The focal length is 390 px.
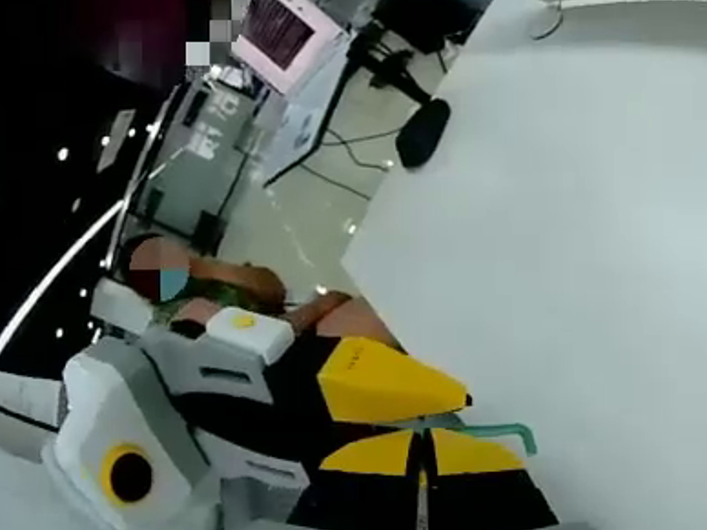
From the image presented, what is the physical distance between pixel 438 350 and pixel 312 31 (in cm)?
62.6

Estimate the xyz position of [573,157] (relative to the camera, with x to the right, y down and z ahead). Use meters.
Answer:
(0.175, -0.088, 0.267)

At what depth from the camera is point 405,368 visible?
126mm

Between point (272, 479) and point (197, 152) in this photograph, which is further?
point (197, 152)

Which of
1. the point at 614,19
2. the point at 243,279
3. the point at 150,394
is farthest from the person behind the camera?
the point at 243,279

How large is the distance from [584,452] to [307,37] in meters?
0.773

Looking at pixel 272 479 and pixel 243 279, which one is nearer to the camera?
pixel 272 479

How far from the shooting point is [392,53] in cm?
305.8

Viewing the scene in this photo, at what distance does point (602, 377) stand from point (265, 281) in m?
1.049

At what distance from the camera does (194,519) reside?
0.202m

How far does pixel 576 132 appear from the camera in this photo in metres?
0.270

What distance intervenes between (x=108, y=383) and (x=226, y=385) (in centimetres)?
5.0

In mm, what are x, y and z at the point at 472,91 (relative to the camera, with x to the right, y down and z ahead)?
(143, -217, 429)

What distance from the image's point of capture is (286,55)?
2.427 feet

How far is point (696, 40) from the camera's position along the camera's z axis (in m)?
0.173

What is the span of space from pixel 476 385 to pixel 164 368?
22.5 centimetres

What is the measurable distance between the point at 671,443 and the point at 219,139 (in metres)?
5.753

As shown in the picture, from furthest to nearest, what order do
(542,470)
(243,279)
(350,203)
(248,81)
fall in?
(248,81) → (350,203) → (243,279) → (542,470)

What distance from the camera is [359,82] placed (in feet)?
12.235

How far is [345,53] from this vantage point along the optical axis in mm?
610

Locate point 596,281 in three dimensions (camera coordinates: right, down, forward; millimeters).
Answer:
(159, 12, 218)

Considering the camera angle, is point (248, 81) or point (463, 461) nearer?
point (463, 461)

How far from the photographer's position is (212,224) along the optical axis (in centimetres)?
529.4
